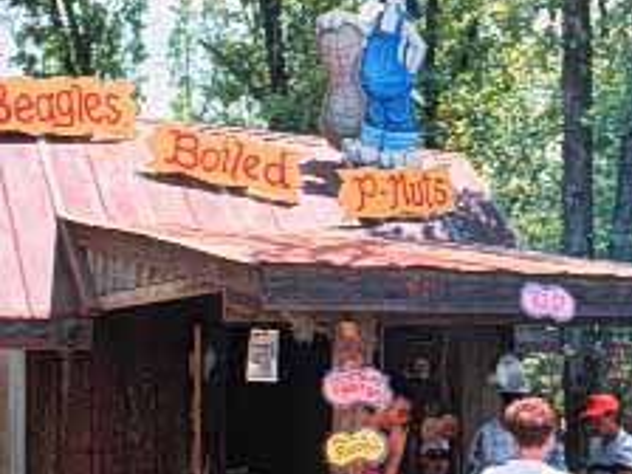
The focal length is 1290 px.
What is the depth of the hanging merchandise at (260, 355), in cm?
701.2
